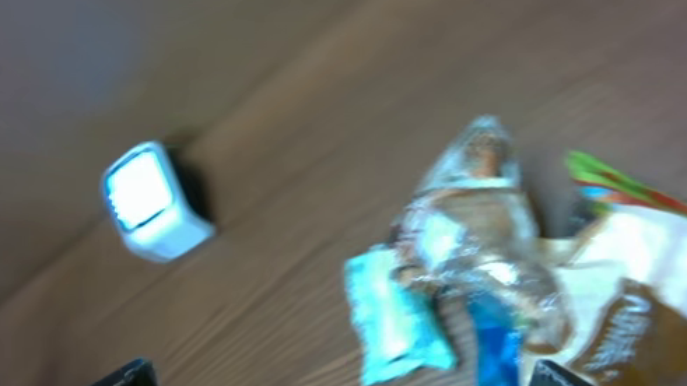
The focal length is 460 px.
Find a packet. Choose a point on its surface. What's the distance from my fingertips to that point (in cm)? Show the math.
Where the fingertips would meet: pixel (339, 384), depth ≈ 9.5 cm
Packet: pixel (392, 316), depth ≈ 37.5 cm
Forward = object depth - fingertip depth = 37.5 - 9.5 = 28.0 cm
Right of the fingertips ≈ 4.4 cm
Down from the fingertips ≈ 4.7 cm
Total distance = sqrt(forward^2 + right^2 + down^2) = sqrt(28.0^2 + 4.4^2 + 4.7^2) = 28.7 cm
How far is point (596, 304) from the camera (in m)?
0.26
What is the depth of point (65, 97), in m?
0.53
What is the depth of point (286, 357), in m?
0.46
